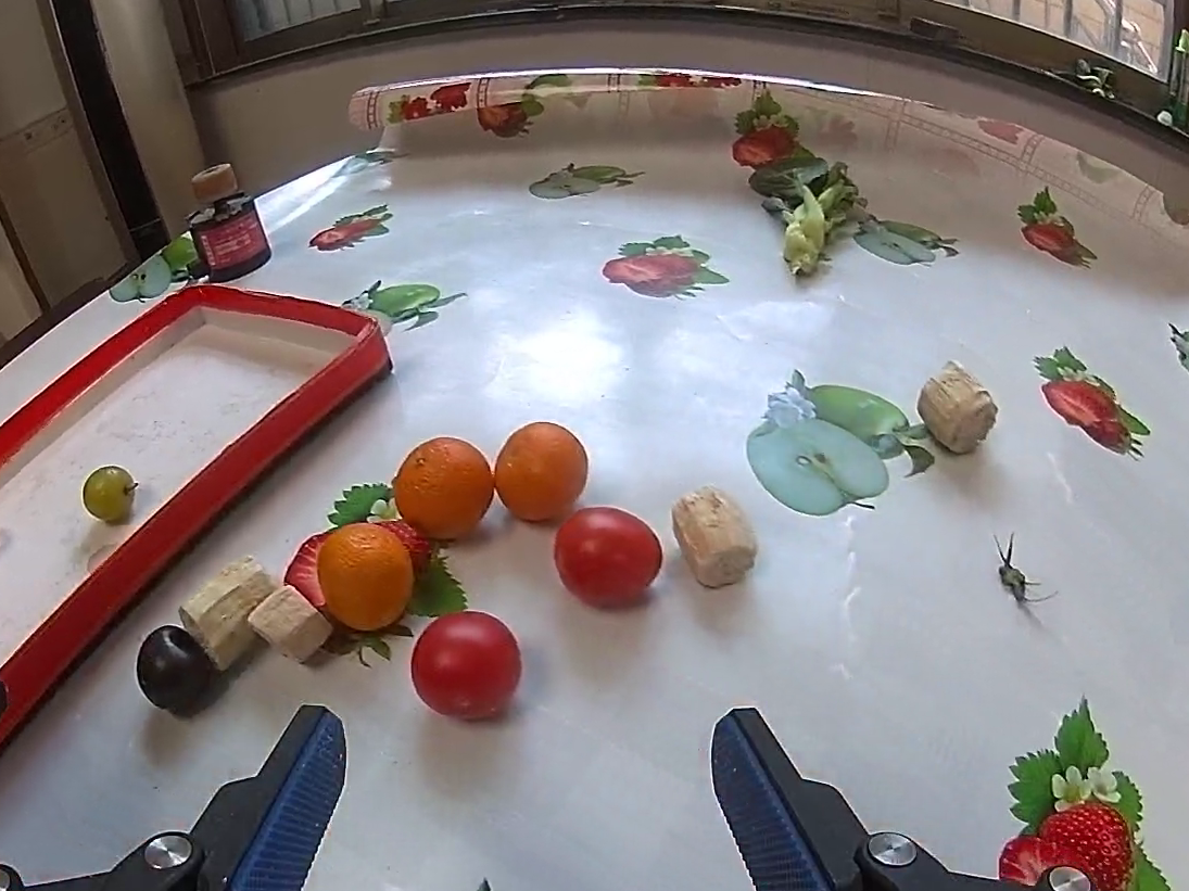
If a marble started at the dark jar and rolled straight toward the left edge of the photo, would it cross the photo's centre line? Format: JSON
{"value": "no"}
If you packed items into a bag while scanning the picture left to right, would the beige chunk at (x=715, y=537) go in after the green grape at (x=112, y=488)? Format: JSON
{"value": "yes"}
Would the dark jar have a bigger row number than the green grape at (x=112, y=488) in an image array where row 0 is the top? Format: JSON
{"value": "no"}
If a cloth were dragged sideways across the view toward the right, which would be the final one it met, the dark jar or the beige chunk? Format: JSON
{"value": "the beige chunk"}
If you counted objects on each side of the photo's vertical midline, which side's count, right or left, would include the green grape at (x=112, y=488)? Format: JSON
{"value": "left"}
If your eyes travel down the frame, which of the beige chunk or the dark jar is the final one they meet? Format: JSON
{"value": "the beige chunk"}
